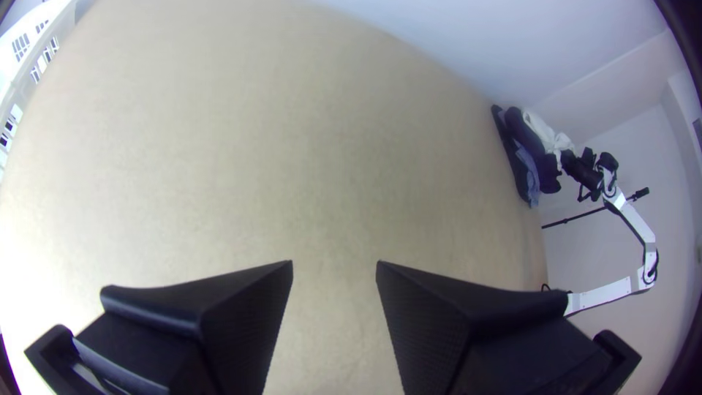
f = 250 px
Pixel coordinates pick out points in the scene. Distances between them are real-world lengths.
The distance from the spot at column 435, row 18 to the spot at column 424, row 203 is 21.0 in.
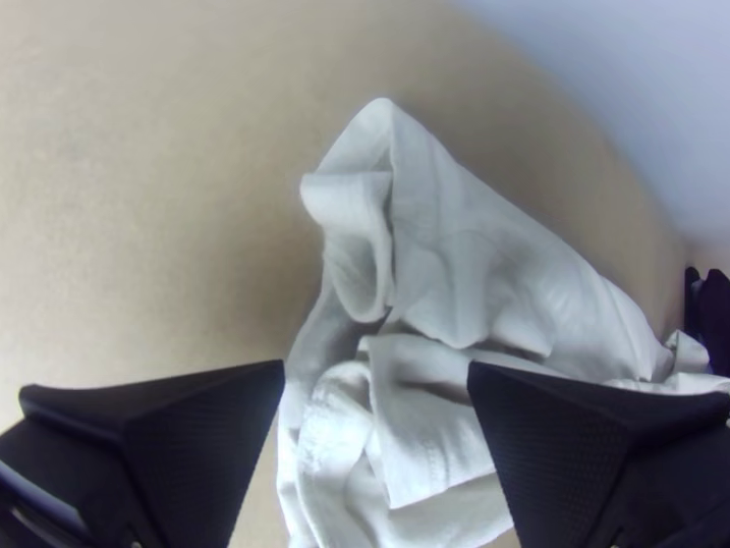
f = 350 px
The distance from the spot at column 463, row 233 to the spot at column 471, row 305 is 1.0 in.
